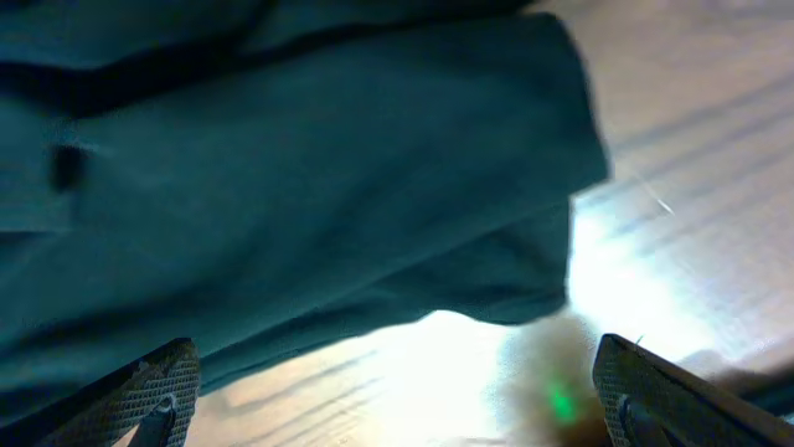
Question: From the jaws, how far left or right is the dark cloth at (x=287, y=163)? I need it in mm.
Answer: 45 mm left.

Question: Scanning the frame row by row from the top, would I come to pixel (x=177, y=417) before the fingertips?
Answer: No.

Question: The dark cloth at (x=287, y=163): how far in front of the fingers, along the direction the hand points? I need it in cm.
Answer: Approx. 9.2 cm.

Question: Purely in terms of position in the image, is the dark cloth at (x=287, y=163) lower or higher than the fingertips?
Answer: Higher.

